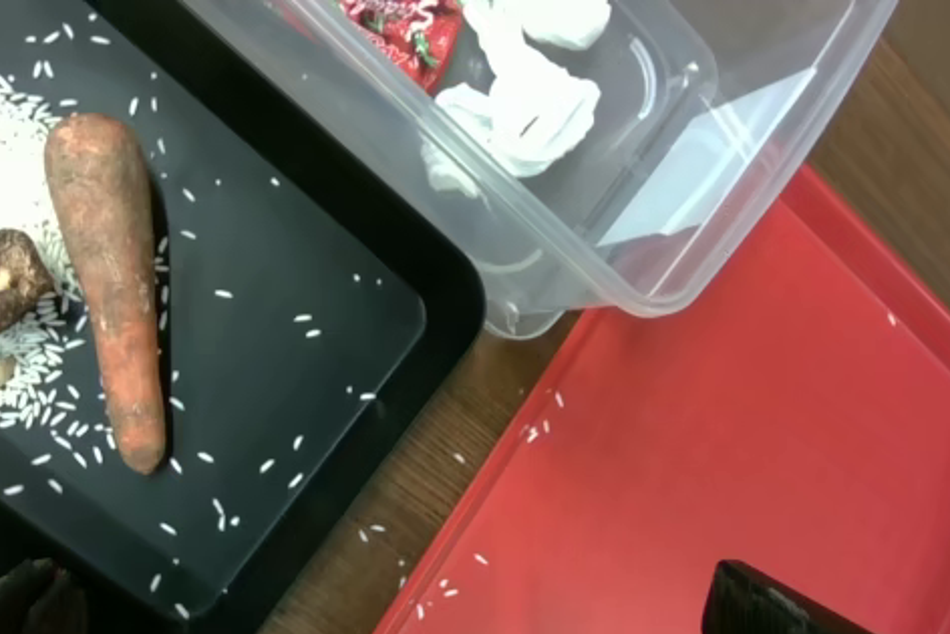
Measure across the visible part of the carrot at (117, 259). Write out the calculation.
Real size ≈ 11.9 cm
Edges: (82, 116), (165, 448)
Apparent size = √((165 − 82)² + (448 − 116)²) = 342 px
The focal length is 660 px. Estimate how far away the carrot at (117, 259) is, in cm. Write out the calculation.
Depth = focal length × real size ÷ apparent size = 660 × 11.9 ÷ 342 = 23.0 cm
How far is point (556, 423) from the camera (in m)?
0.299
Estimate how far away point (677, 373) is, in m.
0.319
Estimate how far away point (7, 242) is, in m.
0.227
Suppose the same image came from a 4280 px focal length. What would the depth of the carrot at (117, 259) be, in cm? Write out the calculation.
Depth = focal length × real size ÷ apparent size = 4280 × 11.9 ÷ 342 = 148.9 cm
